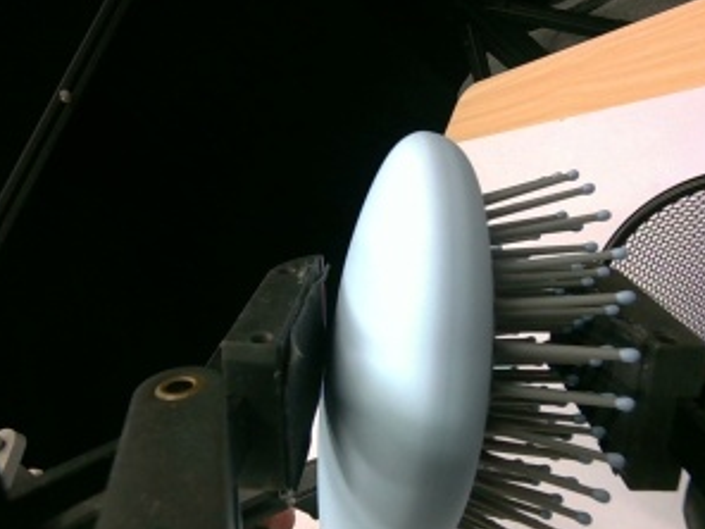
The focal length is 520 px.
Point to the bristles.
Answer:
(556,356)

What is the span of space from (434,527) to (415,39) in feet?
4.850

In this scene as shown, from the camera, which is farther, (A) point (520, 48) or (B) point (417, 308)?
(A) point (520, 48)

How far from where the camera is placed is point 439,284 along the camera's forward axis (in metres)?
0.072

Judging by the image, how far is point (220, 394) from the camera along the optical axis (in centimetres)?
7.0

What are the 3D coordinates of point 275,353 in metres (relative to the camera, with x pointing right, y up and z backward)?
(-0.010, -0.012, -0.072)

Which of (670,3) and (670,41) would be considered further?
(670,3)

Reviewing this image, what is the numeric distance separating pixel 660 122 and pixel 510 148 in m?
0.140

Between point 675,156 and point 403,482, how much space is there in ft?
1.021

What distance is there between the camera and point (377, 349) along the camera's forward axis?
0.076 meters

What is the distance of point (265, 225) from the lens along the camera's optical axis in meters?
1.224

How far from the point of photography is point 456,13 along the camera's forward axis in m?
1.379

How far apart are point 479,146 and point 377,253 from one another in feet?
1.434

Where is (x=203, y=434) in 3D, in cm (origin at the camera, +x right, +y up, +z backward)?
(-1.7, -2.0, -6.2)

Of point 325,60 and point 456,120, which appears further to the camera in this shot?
point 325,60

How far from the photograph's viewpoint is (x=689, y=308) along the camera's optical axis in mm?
219

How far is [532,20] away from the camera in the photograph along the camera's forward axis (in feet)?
4.443

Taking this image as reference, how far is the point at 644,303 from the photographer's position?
7.8 centimetres
